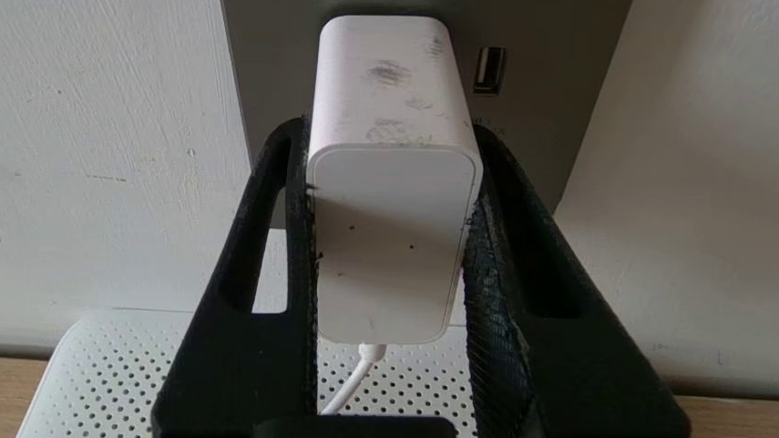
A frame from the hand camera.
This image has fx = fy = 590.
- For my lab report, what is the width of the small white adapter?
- Somewhere near 1.2 inches.
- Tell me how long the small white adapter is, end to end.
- 2.9 inches or so.
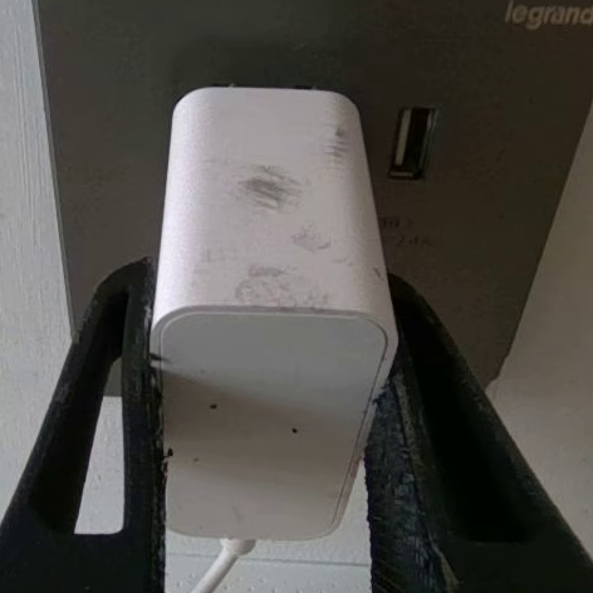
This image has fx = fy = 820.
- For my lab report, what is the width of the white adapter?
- Somewhere near 1.2 inches.
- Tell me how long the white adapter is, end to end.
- 2.8 inches or so.
